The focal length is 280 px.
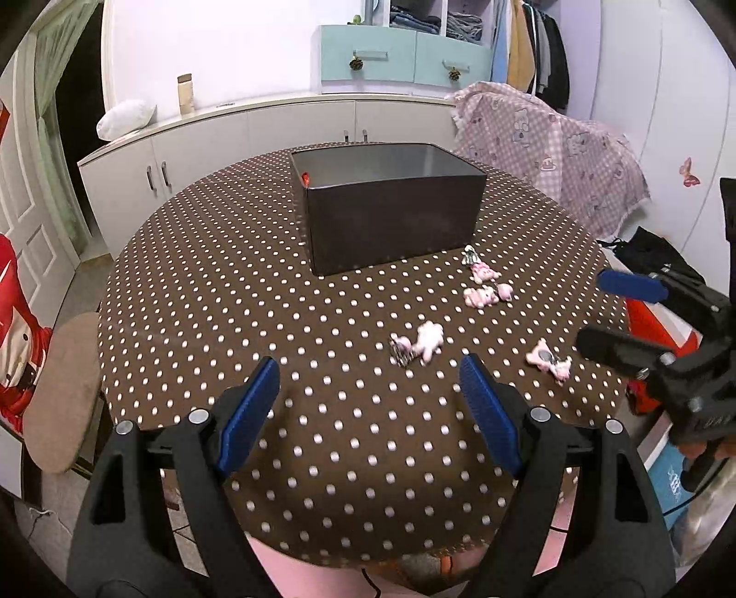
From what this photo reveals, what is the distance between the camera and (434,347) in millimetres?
151

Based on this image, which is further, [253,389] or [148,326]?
[148,326]

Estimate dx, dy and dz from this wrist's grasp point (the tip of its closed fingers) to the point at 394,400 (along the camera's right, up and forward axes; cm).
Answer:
(1.2, -2.3, 0.2)

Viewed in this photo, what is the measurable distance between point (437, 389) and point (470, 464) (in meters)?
0.04

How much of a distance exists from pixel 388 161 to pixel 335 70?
2.870 feet

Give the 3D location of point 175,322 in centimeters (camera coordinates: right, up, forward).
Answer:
(-13.2, -2.6, 15.9)

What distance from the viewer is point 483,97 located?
848mm

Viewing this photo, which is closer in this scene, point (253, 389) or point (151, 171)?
point (253, 389)

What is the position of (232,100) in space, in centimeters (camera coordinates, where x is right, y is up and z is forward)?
(-65.6, 87.7, 102.7)

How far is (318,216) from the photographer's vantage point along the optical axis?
0.17m

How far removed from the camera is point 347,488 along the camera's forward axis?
9.8 centimetres

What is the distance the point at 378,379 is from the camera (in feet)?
0.46

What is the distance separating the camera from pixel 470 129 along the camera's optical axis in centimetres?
94.6

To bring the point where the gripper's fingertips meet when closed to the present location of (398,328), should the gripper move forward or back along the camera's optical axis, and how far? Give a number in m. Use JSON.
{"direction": "forward", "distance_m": 0.036}

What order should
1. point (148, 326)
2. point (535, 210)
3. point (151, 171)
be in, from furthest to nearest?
point (151, 171), point (535, 210), point (148, 326)

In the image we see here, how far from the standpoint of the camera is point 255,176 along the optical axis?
34.9 cm

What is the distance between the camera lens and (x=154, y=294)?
17.8 centimetres

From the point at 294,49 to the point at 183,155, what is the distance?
0.73 meters

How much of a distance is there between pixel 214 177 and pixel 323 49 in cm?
77.7

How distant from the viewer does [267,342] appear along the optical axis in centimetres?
15.3

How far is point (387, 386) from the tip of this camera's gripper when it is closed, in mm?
21

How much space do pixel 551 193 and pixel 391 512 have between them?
871 millimetres

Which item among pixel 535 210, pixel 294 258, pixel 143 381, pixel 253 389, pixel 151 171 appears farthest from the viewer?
pixel 151 171

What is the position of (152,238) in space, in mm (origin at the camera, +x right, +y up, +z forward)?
(-232, 49, 236)

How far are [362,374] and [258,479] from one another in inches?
3.00

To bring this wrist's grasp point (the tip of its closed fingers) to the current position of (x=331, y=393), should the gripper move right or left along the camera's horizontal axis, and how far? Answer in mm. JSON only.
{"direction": "left", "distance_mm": 19}

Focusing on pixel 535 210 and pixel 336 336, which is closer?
pixel 336 336
